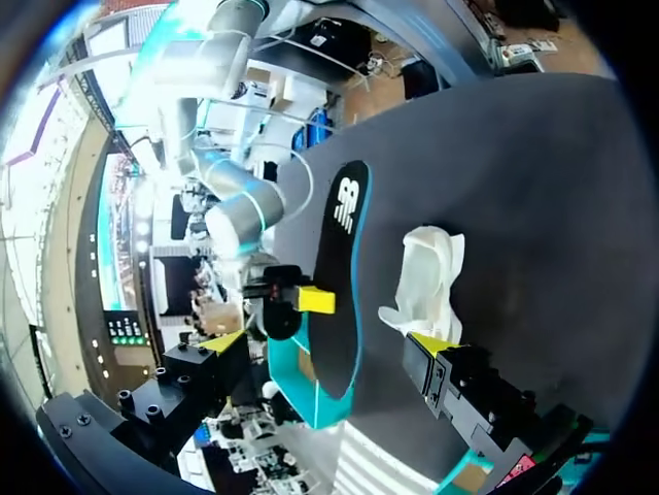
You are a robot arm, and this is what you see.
When you look at this photo, can you tell me which of the two, the surface at (410, 139) or the surface at (298, 300), is positioned farther away from the camera that took it?
=> The surface at (410, 139)
What's the camera depth reading for the surface at (343, 223), in centimetres?
=> 19.5 cm
Which is farther out, the surface at (379, 178) or the surface at (162, 303)?
=> The surface at (162, 303)
Which sits in front relative to the camera, the surface at (321, 307) or the surface at (176, 305)?
=> The surface at (321, 307)
Distance from the surface at (343, 223) to the surface at (321, 307), in centimetres?
=> 8.4 cm
Estimate, in the real 3D scene, the distance from the surface at (379, 178) to the surface at (410, 139). In centimetres, please.
=> 13.0 cm
